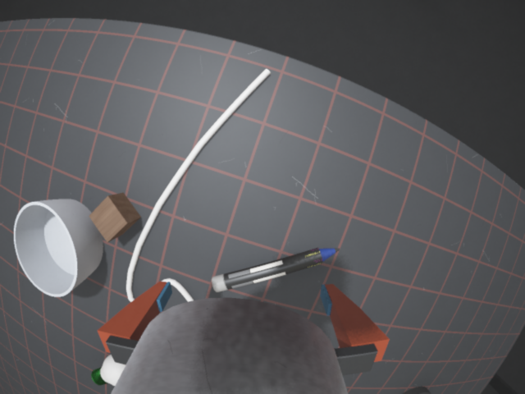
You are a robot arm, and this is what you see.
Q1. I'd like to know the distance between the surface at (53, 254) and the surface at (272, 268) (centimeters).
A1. 27.8

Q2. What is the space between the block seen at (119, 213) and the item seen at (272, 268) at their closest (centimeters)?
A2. 9.9

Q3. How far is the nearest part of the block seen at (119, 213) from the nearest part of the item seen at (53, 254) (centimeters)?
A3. 1.5

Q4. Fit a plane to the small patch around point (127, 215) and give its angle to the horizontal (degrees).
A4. 89

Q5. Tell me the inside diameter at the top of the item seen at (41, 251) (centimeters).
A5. 9.9

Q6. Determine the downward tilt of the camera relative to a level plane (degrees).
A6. 83

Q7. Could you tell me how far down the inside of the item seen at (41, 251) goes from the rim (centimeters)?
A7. 5.1

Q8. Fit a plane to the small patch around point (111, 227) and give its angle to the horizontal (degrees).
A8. 0

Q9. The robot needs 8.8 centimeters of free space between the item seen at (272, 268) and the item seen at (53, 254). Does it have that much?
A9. Yes.

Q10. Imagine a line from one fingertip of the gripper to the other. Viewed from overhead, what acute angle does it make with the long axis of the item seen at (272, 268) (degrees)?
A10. 16

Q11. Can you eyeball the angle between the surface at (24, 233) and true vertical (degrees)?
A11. 2

